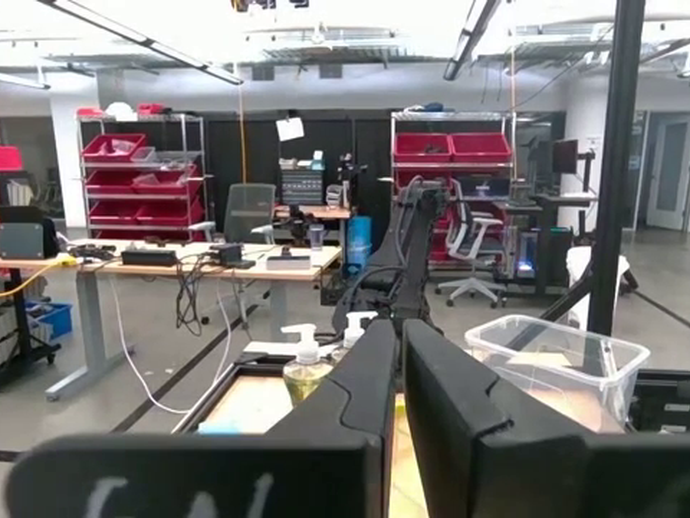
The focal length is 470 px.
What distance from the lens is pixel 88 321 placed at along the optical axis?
279.6cm

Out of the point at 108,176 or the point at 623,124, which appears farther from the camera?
the point at 108,176

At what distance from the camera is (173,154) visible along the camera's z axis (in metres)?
4.87

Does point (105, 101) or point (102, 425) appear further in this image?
point (105, 101)

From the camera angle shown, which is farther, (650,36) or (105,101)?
(105,101)

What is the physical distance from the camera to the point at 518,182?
14.874 ft

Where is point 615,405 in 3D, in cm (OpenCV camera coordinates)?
(43.4, 23.4, 72.5)

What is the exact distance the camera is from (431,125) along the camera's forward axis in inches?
192.66

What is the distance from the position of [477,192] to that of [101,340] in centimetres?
349.8

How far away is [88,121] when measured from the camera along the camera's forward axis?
16.418 ft

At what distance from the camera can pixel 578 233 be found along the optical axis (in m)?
4.02

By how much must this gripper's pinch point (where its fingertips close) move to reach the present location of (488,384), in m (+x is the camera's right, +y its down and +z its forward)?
(0.009, 0.000, -0.037)

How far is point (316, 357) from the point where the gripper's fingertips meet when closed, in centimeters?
45.8

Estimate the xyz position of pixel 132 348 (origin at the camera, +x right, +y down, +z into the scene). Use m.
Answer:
(-1.463, 0.621, 3.236)

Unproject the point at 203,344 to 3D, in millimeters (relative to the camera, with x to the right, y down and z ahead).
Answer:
(-999, 605, 3306)

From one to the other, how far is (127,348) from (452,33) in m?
4.11

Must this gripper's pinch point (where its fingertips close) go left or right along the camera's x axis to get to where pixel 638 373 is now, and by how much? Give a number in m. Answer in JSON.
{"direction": "right", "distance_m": 0.587}

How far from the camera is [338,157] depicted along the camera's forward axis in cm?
496.0

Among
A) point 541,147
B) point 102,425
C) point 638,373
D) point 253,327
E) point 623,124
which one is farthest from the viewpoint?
point 541,147

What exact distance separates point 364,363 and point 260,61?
5915mm

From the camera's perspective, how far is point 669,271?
501.4 centimetres

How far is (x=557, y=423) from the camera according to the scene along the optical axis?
0.06 metres

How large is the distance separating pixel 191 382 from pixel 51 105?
4.63m

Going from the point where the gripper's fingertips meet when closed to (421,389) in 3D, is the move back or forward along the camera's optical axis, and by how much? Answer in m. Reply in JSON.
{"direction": "back", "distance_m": 0.022}

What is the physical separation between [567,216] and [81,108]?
5105mm

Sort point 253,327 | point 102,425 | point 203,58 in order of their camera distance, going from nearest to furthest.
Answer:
1. point 102,425
2. point 253,327
3. point 203,58

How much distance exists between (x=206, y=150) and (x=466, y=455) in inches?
209.35
